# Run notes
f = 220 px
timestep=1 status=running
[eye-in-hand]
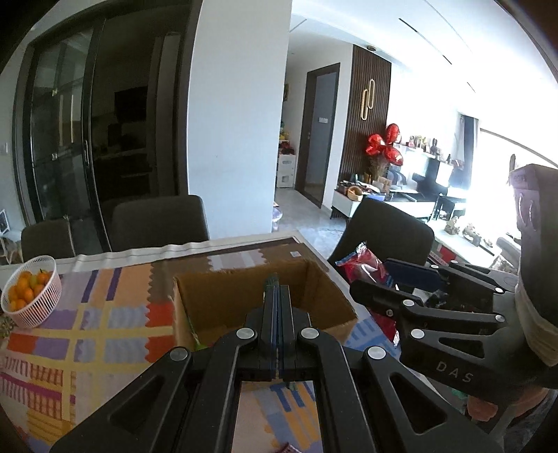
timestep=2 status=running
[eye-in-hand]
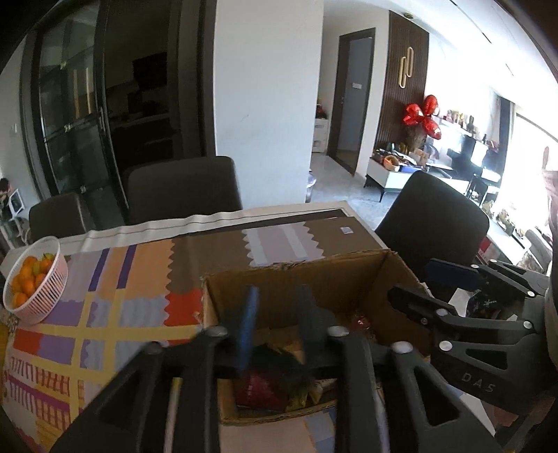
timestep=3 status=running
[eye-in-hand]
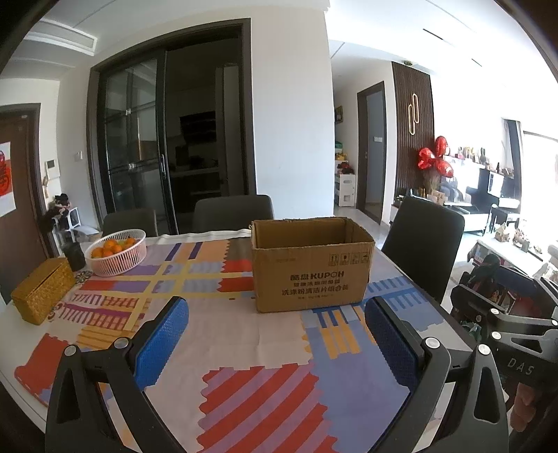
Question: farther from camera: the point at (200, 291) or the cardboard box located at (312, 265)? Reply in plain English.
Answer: In terms of distance to the camera, between the point at (200, 291) and the cardboard box located at (312, 265) the larger belongs to the point at (200, 291).

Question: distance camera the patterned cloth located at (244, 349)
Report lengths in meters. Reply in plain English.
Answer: The patterned cloth located at (244, 349) has a depth from the camera of 0.33 m.

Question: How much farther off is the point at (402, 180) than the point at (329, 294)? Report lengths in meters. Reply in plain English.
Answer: The offset in depth of the point at (402, 180) relative to the point at (329, 294) is 1.90 m.

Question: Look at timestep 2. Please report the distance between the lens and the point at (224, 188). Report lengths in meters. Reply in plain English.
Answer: The distance from the camera to the point at (224, 188) is 0.63 m.

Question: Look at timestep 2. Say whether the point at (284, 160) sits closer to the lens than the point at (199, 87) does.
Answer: nope

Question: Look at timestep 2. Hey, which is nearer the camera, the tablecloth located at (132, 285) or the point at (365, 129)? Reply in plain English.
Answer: Depth-wise, of the tablecloth located at (132, 285) and the point at (365, 129), the nearer is the tablecloth located at (132, 285).

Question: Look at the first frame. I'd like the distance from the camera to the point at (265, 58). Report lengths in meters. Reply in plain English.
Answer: The distance between the lens and the point at (265, 58) is 0.98 m.

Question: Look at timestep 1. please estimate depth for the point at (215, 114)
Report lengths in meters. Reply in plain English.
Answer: The distance between the camera and the point at (215, 114) comes out to 1.08 m.

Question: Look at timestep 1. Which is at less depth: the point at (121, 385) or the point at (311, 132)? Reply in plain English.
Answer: Out of the point at (121, 385) and the point at (311, 132), closest to the camera is the point at (121, 385).

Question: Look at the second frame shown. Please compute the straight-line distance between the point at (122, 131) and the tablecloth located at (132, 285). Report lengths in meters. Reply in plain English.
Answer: distance from the point at (122, 131) to the tablecloth located at (132, 285) is roughly 3.18 m

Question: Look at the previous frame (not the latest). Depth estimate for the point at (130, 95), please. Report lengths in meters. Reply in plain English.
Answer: From where the picture was taken, the point at (130, 95) is about 2.14 m away.

